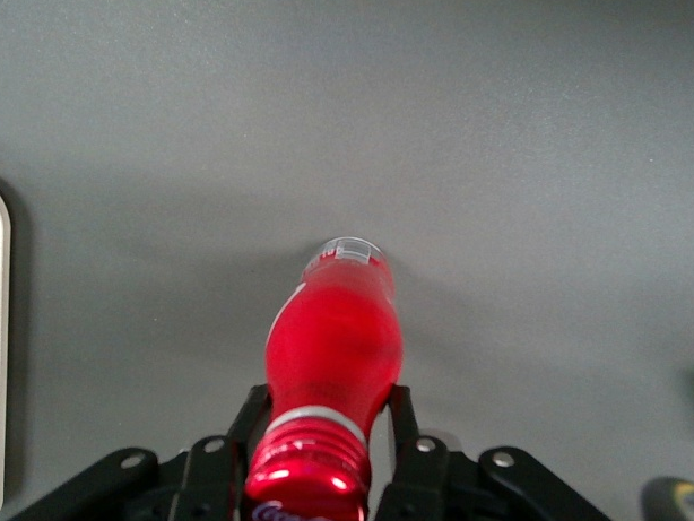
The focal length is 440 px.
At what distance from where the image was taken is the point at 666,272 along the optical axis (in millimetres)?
266

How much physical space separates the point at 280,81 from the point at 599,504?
35.6 centimetres

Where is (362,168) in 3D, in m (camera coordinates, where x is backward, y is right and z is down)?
(-0.255, 0.009, -0.054)

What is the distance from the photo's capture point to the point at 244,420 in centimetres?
12.7

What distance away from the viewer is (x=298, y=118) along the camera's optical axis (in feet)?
0.81

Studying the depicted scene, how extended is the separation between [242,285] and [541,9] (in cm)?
23.2

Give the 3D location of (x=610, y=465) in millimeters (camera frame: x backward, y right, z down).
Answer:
(-299, 184, 143)

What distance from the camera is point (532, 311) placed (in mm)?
273

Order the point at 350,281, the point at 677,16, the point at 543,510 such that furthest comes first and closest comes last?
1. the point at 677,16
2. the point at 350,281
3. the point at 543,510

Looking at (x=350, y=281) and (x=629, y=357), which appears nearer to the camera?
(x=350, y=281)

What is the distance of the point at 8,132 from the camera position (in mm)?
253

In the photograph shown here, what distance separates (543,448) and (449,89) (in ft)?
0.80

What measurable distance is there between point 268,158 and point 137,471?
187mm

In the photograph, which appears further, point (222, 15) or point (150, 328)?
point (150, 328)

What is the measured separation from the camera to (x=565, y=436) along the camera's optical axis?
0.964 ft

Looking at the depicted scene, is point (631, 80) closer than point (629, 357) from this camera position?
Yes

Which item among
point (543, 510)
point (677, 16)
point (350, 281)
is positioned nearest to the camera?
point (543, 510)

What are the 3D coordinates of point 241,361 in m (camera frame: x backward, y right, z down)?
(-0.285, -0.069, 0.066)

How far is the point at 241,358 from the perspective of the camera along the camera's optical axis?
0.28 metres

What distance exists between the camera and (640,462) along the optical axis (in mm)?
298

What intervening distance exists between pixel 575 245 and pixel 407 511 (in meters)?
0.23

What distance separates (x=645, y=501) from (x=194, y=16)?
43.0 cm

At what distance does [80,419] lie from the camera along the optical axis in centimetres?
29.7
